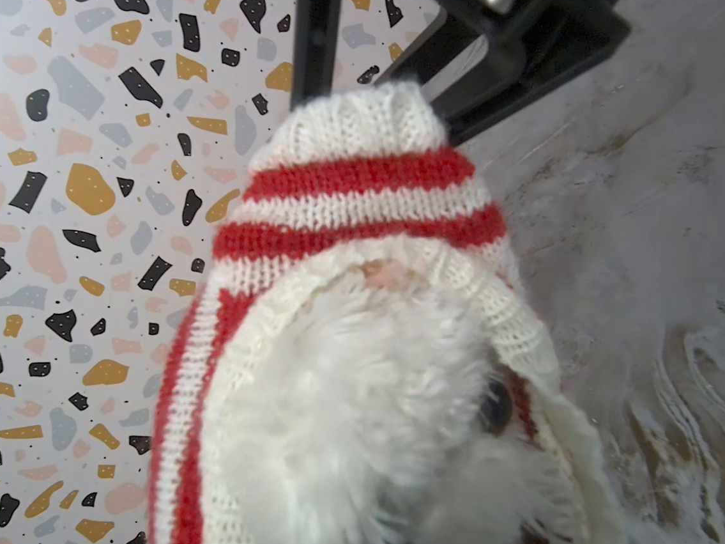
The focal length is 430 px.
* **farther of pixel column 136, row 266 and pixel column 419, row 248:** Pixel column 136, row 266
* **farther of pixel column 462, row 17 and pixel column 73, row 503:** Pixel column 73, row 503
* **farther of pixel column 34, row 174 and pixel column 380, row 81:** Pixel column 34, row 174
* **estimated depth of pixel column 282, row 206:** 0.10 m
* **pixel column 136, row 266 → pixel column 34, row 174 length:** 0.17 m
